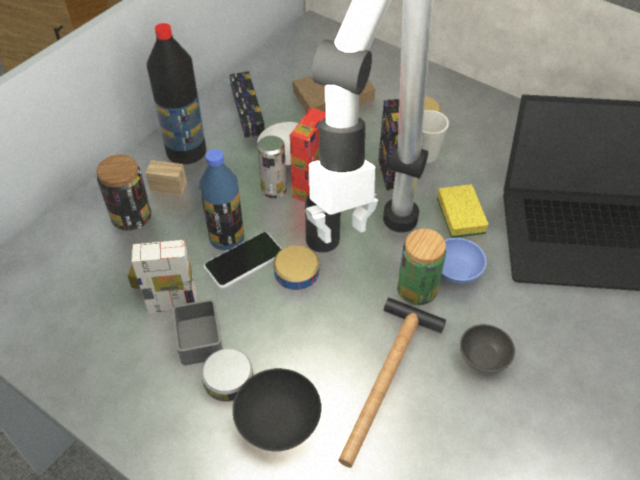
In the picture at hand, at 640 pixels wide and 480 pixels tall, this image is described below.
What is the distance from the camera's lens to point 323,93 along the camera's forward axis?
163.3 centimetres

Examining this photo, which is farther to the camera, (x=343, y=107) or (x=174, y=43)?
(x=174, y=43)

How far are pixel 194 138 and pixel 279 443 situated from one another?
0.673 meters

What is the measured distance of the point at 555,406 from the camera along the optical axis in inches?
46.50

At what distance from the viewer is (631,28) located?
1.409 m

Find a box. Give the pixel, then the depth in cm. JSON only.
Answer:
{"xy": [164, 275], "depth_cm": 121.1}

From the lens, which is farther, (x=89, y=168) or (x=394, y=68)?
(x=394, y=68)

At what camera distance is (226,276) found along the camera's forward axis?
1.336 meters

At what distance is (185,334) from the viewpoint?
1.262 metres

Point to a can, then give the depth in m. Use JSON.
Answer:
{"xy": [225, 373], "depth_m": 1.178}

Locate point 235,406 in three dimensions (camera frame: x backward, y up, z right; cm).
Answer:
(-113.4, -26.4, -13.4)

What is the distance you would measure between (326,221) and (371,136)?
1.169ft

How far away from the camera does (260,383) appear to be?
46.26 inches

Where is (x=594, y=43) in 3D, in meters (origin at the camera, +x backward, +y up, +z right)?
(-1.476, 0.405, 0.566)

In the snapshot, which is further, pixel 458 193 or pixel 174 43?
pixel 458 193

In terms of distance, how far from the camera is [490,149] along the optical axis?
1567 mm

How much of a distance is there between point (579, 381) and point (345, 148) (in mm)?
628

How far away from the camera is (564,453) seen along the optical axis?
3.708ft

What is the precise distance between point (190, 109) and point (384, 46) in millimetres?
604
